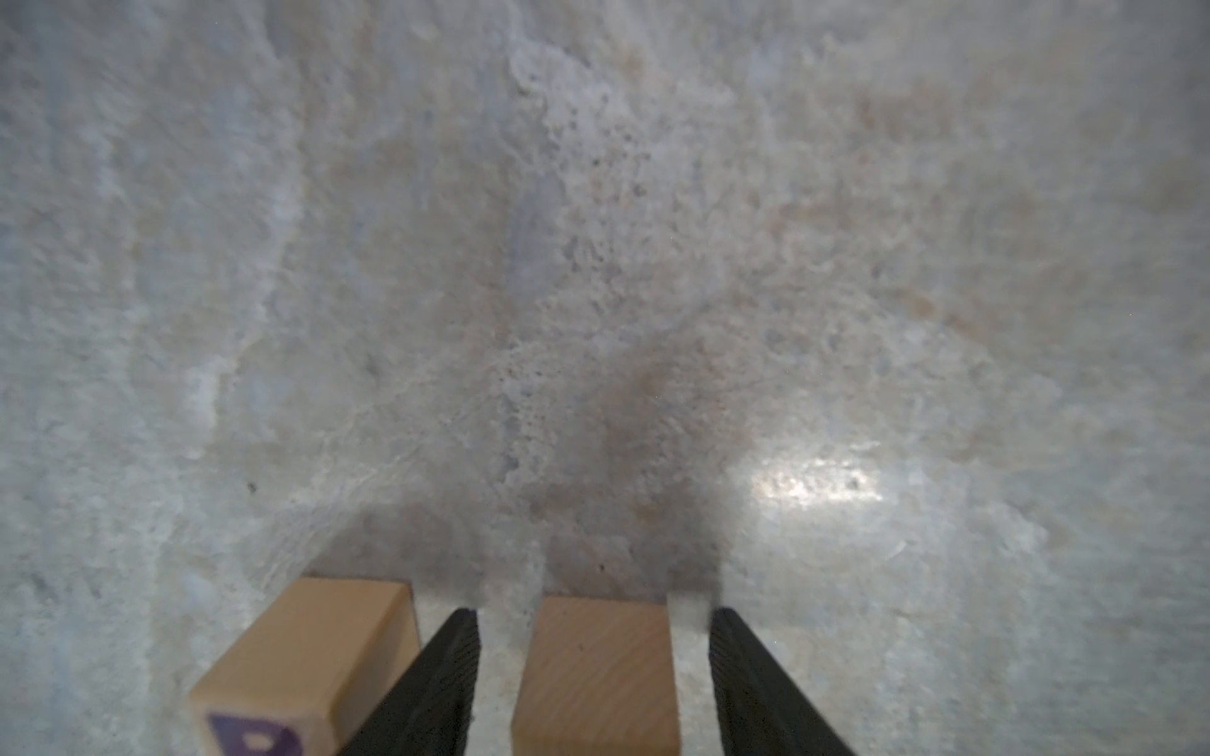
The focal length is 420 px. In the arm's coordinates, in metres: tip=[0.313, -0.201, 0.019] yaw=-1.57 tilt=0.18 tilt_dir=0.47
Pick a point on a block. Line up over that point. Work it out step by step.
Block: at (599, 681)
Spot straight below the gripper: (596, 624)
Error right in the picture ≈ 0.002 m
Error up in the picture ≈ 0.003 m
Picture right, in the arm's axes = (cos(yaw), sin(yaw)) = (cos(-1.57), sin(-1.57)) = (0.001, -1.000)
Picture up, in the arm's axes = (-sin(yaw), cos(yaw)) = (1.000, 0.001)
Move = error right × picture right + error up × picture up = 0.002 × (0.001, -1.000) + 0.003 × (1.000, 0.001) = (0.003, -0.002) m
Goal = tip + move = (0.313, -0.201) + (0.003, -0.002) = (0.316, -0.203) m
Length of the move = √(0.003² + (-0.002)²) = 0.004 m
Lined up before the move (within 0.02 m)? 0.004 < 0.02, so yes
